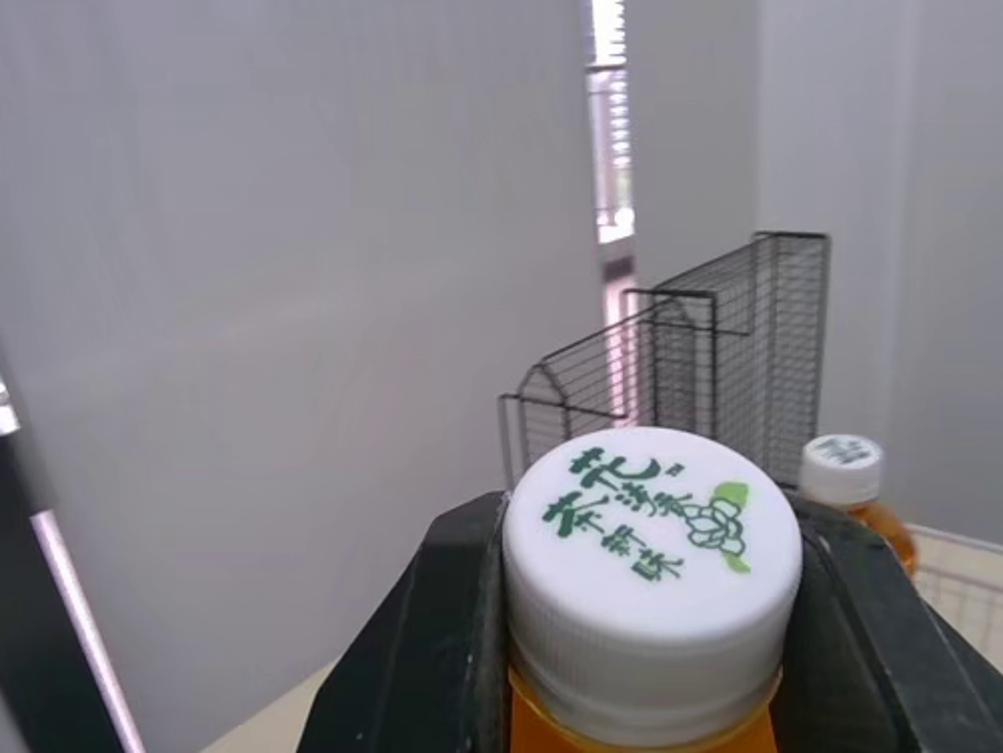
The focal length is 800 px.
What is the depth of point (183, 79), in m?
0.66
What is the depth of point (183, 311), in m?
0.70
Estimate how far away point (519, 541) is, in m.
0.08
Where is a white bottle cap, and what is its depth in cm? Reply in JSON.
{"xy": [653, 547], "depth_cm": 7.9}
